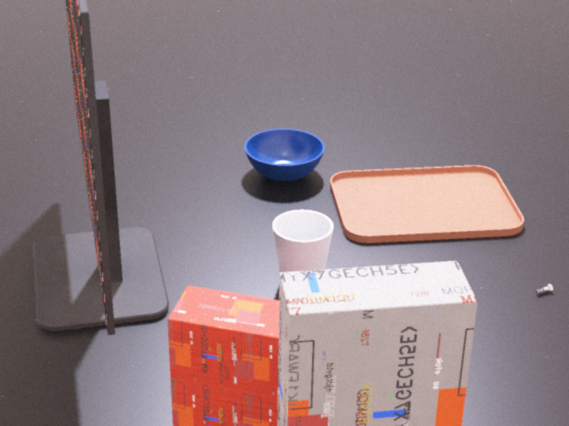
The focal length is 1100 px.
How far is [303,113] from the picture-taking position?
1950 mm

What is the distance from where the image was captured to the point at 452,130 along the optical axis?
1.90 m

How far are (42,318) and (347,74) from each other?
915 mm

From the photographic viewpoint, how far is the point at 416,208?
5.459 feet

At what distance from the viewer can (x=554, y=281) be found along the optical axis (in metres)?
1.50

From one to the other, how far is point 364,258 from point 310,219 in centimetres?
11.6

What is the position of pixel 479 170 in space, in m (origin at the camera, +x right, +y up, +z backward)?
(0.315, 0.068, -1.766)

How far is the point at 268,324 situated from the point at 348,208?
62.7cm

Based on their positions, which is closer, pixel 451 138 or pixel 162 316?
pixel 162 316

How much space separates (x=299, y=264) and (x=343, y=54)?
84.4cm

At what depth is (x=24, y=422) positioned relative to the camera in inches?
49.02

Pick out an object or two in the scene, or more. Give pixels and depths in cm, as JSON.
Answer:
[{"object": "cup", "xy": [302, 250], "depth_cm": 142.3}, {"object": "tray", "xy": [424, 204], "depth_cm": 167.3}]

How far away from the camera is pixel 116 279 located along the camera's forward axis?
1.47 m

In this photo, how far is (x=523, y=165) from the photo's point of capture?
1.79m

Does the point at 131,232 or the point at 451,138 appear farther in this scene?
the point at 451,138

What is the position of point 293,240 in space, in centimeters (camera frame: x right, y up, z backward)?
(1.2, -3.6, -141.5)

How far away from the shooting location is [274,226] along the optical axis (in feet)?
4.74

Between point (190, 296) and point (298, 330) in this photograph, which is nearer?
point (298, 330)
